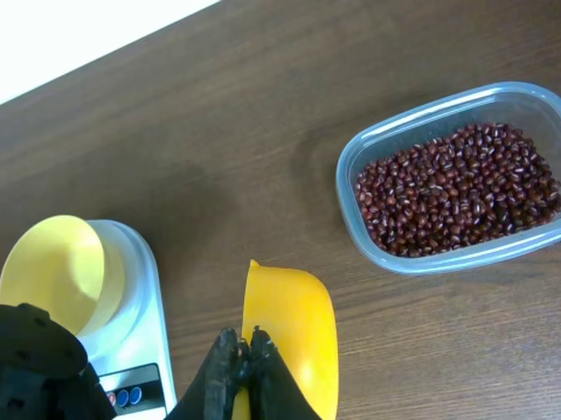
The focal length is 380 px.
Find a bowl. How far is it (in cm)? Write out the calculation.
Position in the image: (520, 104)
Opposite edges: (444, 99), (498, 261)
Size in the image = √((498 − 444)² + (261 − 99)²) = 171 px
Real size ≈ 12.2 cm
Distance from the camera = focal length × real size / size in the image = 380 × 12.2 / 171 = 27.1 cm
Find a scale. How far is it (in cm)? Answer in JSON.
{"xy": [127, 345], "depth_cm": 35.8}
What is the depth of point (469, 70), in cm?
35.8
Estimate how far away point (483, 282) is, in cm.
30.1
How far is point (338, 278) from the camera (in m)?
0.338
